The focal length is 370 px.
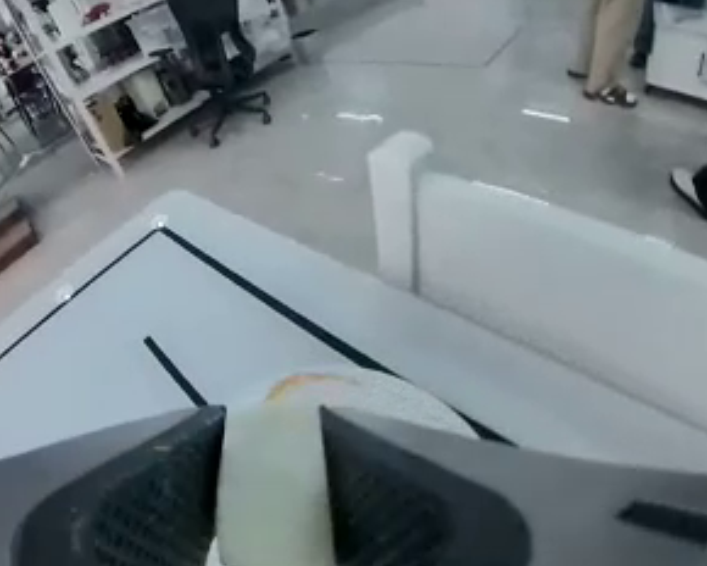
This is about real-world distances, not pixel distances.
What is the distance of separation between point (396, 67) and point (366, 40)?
36.02 inches

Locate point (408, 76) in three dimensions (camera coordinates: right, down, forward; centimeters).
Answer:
(44.7, -143.6, 242.6)

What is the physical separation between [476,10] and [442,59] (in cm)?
158.2

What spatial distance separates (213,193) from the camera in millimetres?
1821

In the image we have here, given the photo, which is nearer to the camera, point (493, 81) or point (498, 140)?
point (498, 140)

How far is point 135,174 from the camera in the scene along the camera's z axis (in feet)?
7.032

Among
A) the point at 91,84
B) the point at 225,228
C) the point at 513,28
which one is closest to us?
the point at 225,228

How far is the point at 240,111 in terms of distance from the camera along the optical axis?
8.124ft

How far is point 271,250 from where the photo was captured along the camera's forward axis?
0.264 m

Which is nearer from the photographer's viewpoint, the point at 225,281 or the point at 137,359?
the point at 137,359

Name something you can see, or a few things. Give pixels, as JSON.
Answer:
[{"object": "food", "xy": [271, 506]}]

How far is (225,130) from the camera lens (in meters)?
2.335

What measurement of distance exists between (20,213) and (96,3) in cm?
162.3

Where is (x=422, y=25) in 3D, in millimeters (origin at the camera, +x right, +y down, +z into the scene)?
(822, -2515, 3243)

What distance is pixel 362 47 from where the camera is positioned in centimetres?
303.3

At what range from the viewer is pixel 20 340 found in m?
0.227

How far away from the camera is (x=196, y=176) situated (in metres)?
1.972
